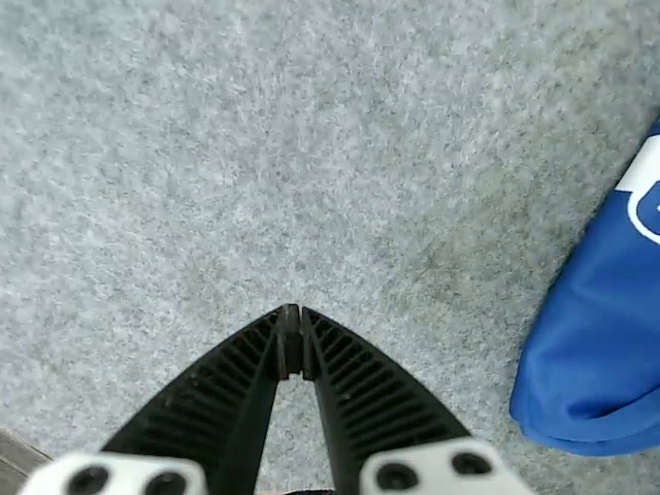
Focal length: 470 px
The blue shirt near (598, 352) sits 19.3 centimetres from the camera.
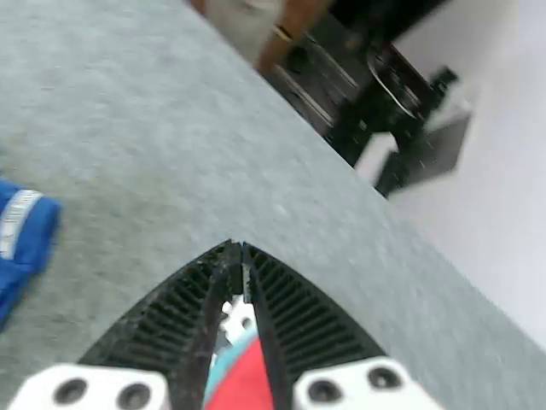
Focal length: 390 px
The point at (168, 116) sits 37.6 centimetres from the camera.
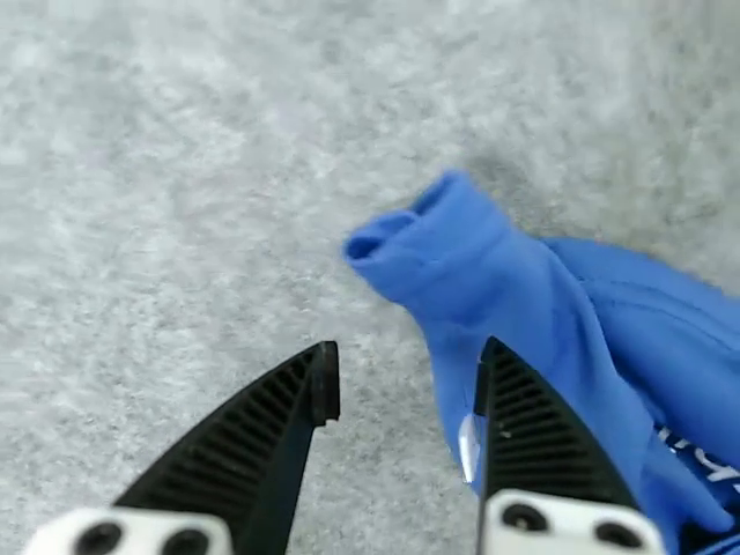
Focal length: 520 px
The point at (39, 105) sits 13.7 centimetres from the camera.
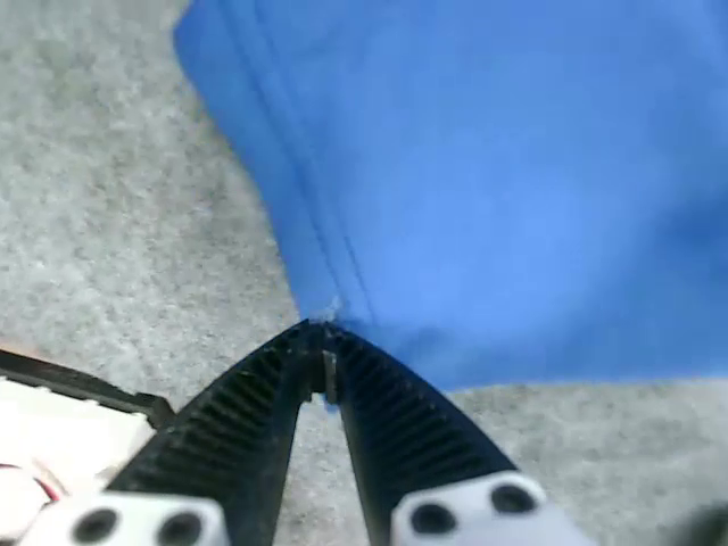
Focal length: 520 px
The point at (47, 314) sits 16.5 centimetres from the camera.
